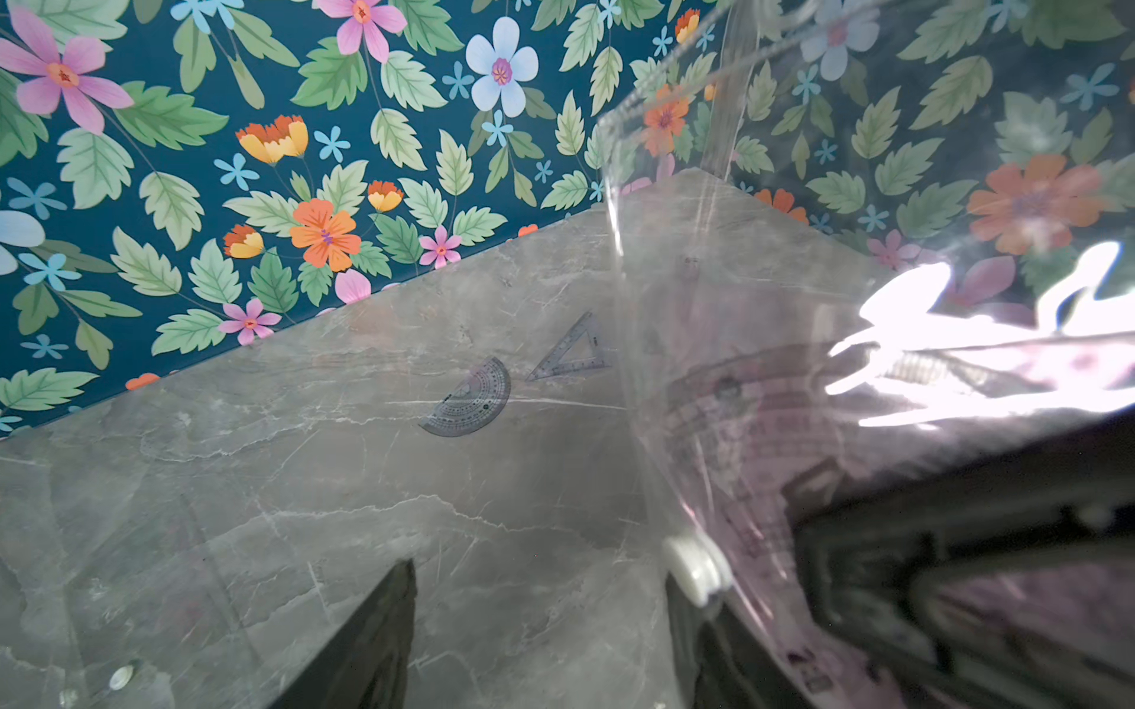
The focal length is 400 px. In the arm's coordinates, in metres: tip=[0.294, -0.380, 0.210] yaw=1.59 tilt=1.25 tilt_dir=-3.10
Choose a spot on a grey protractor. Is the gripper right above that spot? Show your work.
Grey protractor: at (469, 400)
Spot straight below the gripper: (575, 698)
Gap right in the image ≈ -0.092 m
Gap up in the image ≈ 0.212 m
Image right, in the arm's axes = (cos(yaw), sin(yaw)) = (cos(1.59), sin(1.59)) = (-0.019, 1.000)
Image up, in the arm's axes = (-sin(yaw), cos(yaw)) = (-1.000, -0.019)
Move = gap right × image right + gap up × image up = -0.092 × (-0.019, 1.000) + 0.212 × (-1.000, -0.019) = (-0.210, -0.096) m
New position = tip + move = (0.294, -0.380) + (-0.210, -0.096) = (0.084, -0.476) m
Length of the move = √((-0.210)² + (-0.096)²) = 0.231 m
Lined up (within 0.02 m)? 0.231 ≥ 0.02, so no
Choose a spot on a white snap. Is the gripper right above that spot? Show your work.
White snap: at (698, 568)
Spot straight below the gripper: (575, 698)
Gap right in the image ≈ 0.030 m
Gap up in the image ≈ -0.006 m (as if seen from straight overhead; perspective puts the point's pixel above the landing spot)
Image right, in the arm's axes = (cos(yaw), sin(yaw)) = (cos(1.59), sin(1.59)) = (-0.019, 1.000)
Image up, in the arm's axes = (-sin(yaw), cos(yaw)) = (-1.000, -0.019)
Move = gap right × image right + gap up × image up = 0.030 × (-0.019, 1.000) + (-0.006) × (-1.000, -0.019) = (0.005, 0.030) m
New position = tip + move = (0.294, -0.380) + (0.005, 0.030) = (0.299, -0.350) m
Length of the move = √(0.005² + 0.030²) = 0.030 m
Lined up (within 0.02 m)? 0.030 ≥ 0.02, so no
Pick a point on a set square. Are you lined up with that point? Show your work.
Set square: at (574, 349)
Spot straight below the gripper: (575, 698)
Gap right in the image ≈ 0.012 m
Gap up in the image ≈ 0.265 m
Image right, in the arm's axes = (cos(yaw), sin(yaw)) = (cos(1.59), sin(1.59)) = (-0.019, 1.000)
Image up, in the arm's axes = (-sin(yaw), cos(yaw)) = (-1.000, -0.019)
Move = gap right × image right + gap up × image up = 0.012 × (-0.019, 1.000) + 0.265 × (-1.000, -0.019) = (-0.265, 0.007) m
New position = tip + move = (0.294, -0.380) + (-0.265, 0.007) = (0.029, -0.373) m
Length of the move = √((-0.265)² + 0.007²) = 0.265 m
Lined up (within 0.02 m)? 0.265 ≥ 0.02, so no
